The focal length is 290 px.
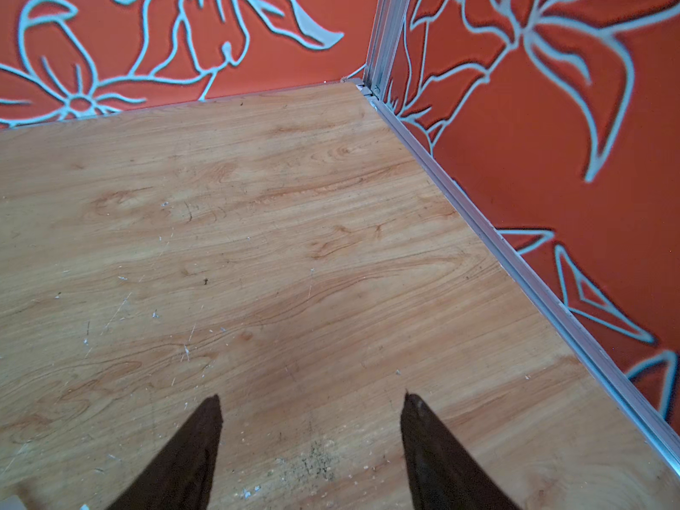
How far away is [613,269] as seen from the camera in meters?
0.31

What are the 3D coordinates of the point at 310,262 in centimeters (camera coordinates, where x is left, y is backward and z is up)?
(3.1, -27.9, -0.6)

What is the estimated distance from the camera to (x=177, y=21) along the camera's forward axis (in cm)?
34.1

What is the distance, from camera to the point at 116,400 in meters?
0.19

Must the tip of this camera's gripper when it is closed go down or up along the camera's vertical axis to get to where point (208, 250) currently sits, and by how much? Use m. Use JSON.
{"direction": "up", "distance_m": 0.052}

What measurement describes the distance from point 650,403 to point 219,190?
477 mm

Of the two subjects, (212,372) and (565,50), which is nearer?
(212,372)

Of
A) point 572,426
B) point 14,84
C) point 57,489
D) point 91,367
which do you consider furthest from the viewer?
point 14,84

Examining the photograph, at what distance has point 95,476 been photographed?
0.559 feet

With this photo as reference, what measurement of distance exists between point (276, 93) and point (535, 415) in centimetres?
46.6

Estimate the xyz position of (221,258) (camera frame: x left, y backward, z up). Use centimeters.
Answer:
(11.6, -26.6, -0.3)

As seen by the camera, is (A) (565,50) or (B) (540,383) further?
(A) (565,50)

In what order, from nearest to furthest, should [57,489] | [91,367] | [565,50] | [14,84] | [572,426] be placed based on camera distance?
[57,489] → [91,367] → [572,426] → [565,50] → [14,84]

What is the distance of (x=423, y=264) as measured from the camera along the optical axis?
0.30m

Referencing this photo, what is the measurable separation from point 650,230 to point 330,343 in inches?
11.50

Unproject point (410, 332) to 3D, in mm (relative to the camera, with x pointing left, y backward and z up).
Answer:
(-60, -258, -63)

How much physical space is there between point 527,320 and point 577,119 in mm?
187

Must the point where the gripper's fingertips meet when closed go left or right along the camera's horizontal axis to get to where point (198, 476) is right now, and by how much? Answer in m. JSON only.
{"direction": "left", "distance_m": 0.027}

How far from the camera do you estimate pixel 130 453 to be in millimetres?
180

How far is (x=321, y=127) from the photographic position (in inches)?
15.62

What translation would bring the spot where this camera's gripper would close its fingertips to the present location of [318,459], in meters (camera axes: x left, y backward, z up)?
(0.005, -0.103, -0.083)

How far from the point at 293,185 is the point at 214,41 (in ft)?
0.79

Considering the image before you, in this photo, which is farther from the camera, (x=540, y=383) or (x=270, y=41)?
(x=270, y=41)

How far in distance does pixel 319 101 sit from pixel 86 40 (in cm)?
30.3

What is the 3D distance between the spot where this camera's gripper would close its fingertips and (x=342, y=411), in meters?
0.14

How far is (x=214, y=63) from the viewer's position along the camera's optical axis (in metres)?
0.39

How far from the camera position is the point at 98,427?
7.21 inches
